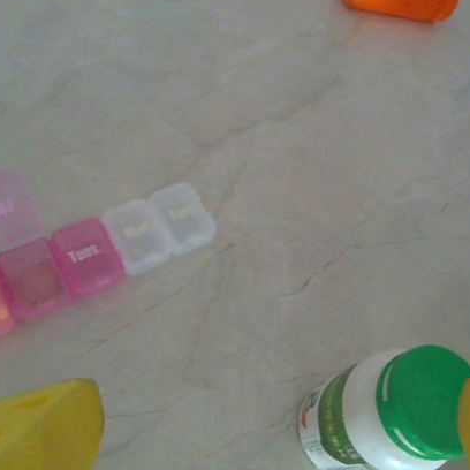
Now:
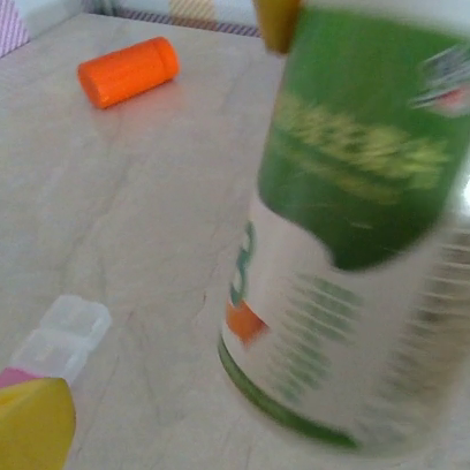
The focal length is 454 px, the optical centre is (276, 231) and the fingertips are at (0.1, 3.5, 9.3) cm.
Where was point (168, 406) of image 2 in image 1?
[202, 366]
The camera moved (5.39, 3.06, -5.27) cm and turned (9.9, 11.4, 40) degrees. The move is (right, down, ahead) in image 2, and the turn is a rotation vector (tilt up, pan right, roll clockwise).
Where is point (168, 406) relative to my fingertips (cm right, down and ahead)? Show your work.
Match in image 1: (202, 366)
Lens distortion: small
Corrected for the turn = (202, 366) rotated by (-9.9, -11.4, -40) degrees = (250, 507)
Shift in y = 507 − 406 = 101 px
Pixels from centre = 507 − 231 = 276 px
Depth = (focal length × move down − pixels from centre × move ahead) ÷ shift = (454 × 3.06 − 276 × (-5.27)) ÷ 101 = (1389.24 − (-1454.52)) ÷ 101 = 2843.76 ÷ 101 = 28.2 cm
Right of the camera = (x − centre x) × depth ÷ focal length = (168 − 276) × 28.2 ÷ 454 = -6.7 cm
Down from the camera = (y − centre y) × depth ÷ focal length = (406 − 231) × 28.2 ÷ 454 = 10.9 cm
Offset = (right, down, depth) − fingertips = (-6.7, 10.9, 28.2) − (0.1, 3.5, 9.3) = (-6.8, 7.4, 18.9) cm
Is that point where the fingertips would close? no
